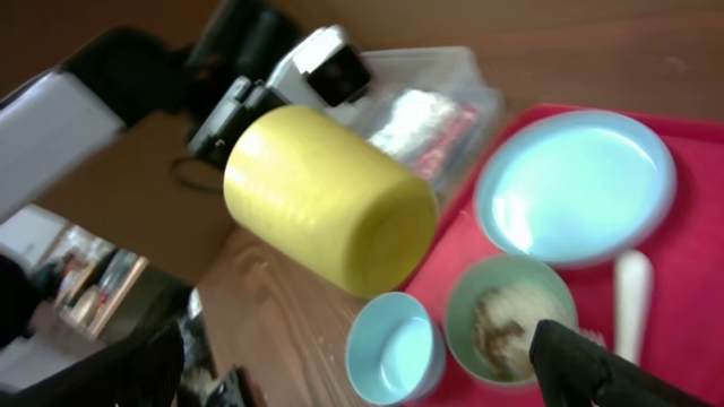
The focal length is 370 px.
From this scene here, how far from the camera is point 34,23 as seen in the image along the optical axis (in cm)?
63.3

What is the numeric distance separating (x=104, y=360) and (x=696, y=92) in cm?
49.5

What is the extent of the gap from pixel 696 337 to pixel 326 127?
315 millimetres

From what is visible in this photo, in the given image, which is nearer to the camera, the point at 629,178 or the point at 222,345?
the point at 629,178

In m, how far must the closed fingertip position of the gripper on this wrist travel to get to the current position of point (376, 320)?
0.368

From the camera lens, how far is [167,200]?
841mm

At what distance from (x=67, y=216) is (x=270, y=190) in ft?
2.667

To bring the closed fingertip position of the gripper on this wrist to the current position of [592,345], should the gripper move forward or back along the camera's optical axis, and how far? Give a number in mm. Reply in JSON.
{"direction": "back", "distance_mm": 18}

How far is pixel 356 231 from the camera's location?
144 mm

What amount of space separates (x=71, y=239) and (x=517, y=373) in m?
2.590

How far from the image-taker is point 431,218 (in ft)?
0.543

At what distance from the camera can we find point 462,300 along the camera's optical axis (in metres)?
0.377

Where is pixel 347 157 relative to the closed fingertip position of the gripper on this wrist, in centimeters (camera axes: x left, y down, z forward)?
(0.4, -5.4, 6.3)

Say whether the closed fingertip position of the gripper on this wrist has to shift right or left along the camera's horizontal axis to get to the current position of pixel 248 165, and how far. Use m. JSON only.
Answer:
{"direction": "left", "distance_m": 0.050}

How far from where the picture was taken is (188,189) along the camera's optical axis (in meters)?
0.857

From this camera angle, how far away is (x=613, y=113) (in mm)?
383

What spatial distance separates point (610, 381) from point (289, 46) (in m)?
0.304

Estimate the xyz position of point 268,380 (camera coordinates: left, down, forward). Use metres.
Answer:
(0.140, 0.278, 0.570)

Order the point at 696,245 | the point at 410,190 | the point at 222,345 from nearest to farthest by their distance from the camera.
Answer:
the point at 410,190 < the point at 696,245 < the point at 222,345

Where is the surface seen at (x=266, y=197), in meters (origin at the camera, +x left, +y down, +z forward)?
(0.040, -0.002, 0.162)

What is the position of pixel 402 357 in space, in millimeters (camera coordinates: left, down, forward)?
(-51, 182, 429)

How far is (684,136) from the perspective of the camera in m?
0.343

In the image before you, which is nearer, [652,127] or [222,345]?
[652,127]

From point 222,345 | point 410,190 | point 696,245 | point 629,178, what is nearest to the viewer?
point 410,190

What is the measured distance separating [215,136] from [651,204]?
1.201 ft

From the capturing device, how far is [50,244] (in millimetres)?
2190

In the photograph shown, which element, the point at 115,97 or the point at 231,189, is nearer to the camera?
the point at 231,189
